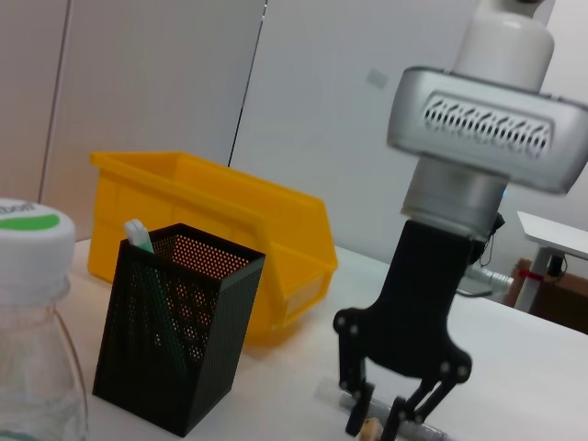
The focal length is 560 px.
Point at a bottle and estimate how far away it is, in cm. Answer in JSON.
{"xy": [43, 408], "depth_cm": 14.8}
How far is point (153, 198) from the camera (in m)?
0.49
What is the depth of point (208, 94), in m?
0.82
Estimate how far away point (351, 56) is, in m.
0.86
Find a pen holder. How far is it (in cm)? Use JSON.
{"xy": [182, 299], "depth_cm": 33.4}
